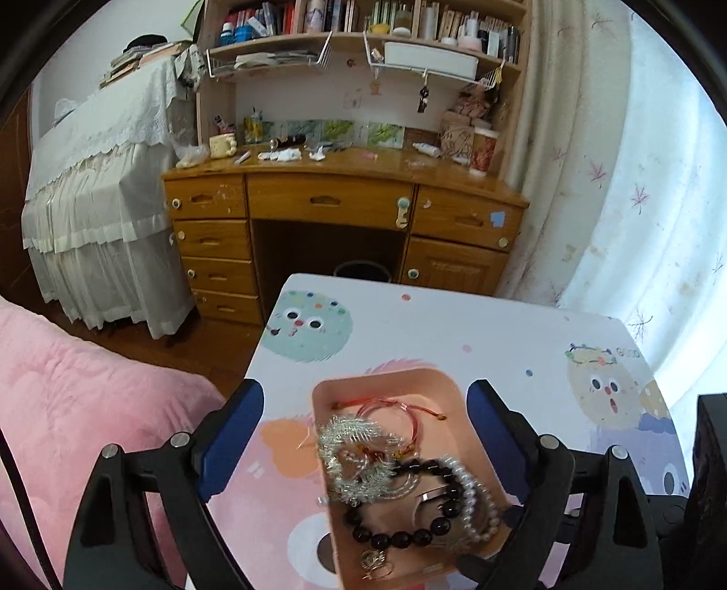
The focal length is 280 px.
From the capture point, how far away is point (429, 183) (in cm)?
68.8

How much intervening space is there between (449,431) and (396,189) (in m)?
0.65

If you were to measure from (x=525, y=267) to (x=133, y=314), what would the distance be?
160.5 centimetres

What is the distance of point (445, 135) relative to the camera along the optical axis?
0.94 meters

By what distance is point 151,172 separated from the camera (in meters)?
0.73

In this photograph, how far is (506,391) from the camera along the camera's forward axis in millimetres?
282

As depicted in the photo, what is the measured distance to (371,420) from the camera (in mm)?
248

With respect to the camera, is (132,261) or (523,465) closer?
(523,465)

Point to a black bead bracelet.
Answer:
(400, 526)

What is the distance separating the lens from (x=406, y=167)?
0.76 meters

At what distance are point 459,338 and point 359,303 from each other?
0.460ft

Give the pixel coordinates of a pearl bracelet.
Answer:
[477, 499]

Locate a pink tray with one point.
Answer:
(390,379)

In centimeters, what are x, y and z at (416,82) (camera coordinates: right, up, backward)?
(23.0, 94.8, -87.6)

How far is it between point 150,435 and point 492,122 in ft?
4.68

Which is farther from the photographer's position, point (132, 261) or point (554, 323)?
point (132, 261)

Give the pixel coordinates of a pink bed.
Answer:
(68,408)

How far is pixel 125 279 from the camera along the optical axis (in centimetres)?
87.3

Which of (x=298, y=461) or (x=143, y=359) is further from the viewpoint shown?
(x=143, y=359)

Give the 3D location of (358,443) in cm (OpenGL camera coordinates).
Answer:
(-0.3, -11.1, -21.1)

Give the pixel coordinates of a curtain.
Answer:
(636, 181)

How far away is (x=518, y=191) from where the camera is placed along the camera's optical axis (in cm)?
76.9

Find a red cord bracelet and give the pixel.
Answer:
[400,408]
